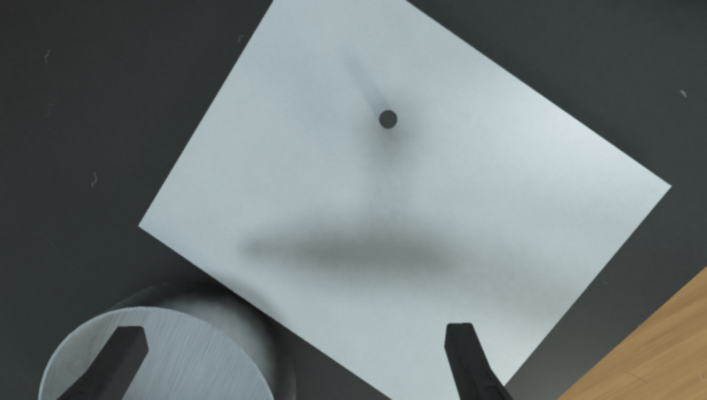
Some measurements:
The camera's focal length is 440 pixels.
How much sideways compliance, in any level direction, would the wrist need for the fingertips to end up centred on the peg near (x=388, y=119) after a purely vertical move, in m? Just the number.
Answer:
0.07
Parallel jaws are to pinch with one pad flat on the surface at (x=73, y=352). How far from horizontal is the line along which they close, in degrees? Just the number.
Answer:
1
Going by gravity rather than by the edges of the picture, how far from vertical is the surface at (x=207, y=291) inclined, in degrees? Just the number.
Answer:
2
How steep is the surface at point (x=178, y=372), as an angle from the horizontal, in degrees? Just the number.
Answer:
0
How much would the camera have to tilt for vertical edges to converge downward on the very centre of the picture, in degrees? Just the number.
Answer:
10
